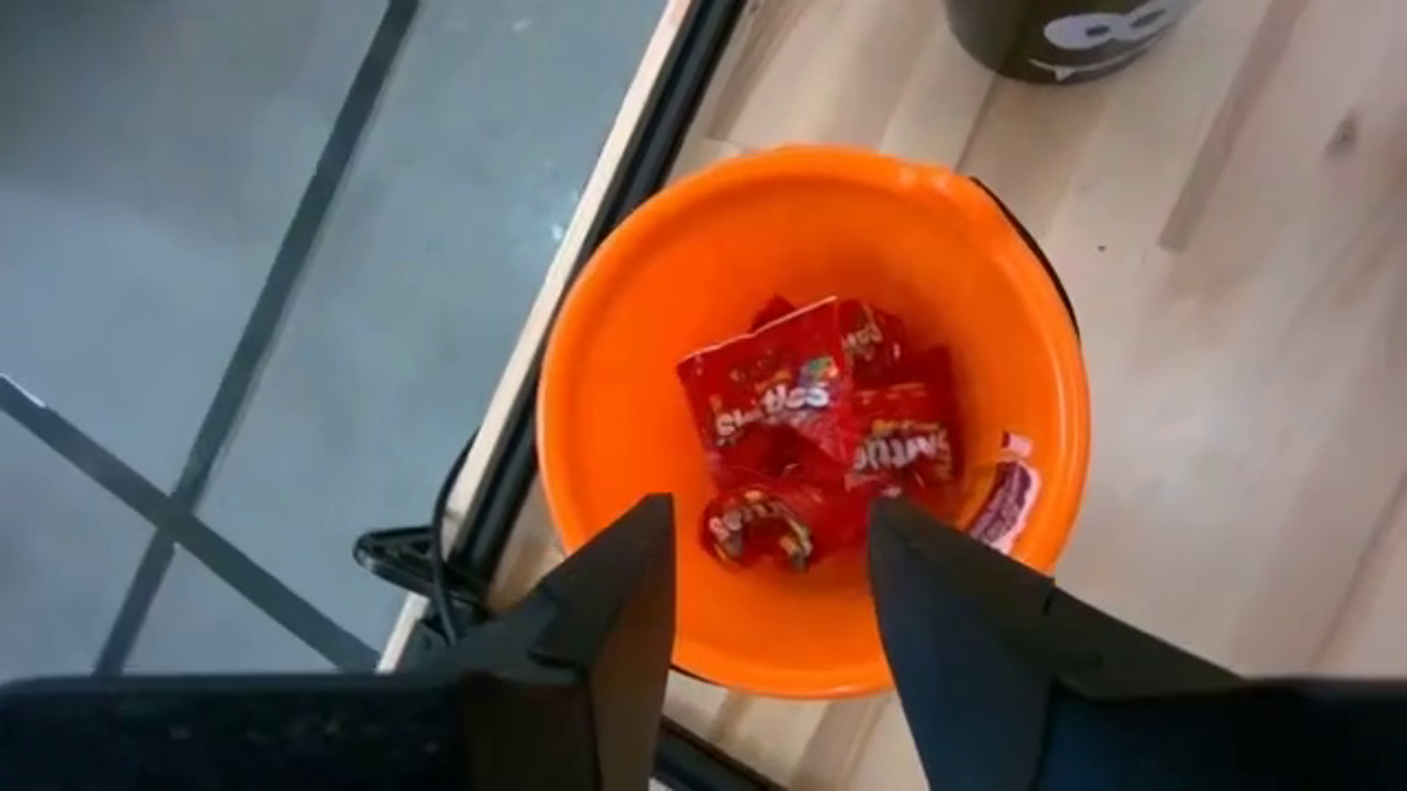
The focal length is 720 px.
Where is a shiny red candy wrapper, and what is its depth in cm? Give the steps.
Pixel: (823, 409)
Edge pixels: (704, 446), (954, 410)
Span in the image = √((954 − 704)² + (446 − 410)²) = 253 px
Physical span ≈ 10.3 cm
Distance from the camera = focal length × physical span / span in the image = 720 × 10.3 / 253 = 29.3 cm
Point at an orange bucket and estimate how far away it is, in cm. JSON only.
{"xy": [807, 223], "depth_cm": 24.8}
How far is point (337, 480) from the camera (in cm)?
141.6
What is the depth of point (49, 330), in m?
1.690
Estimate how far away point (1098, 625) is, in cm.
6.7
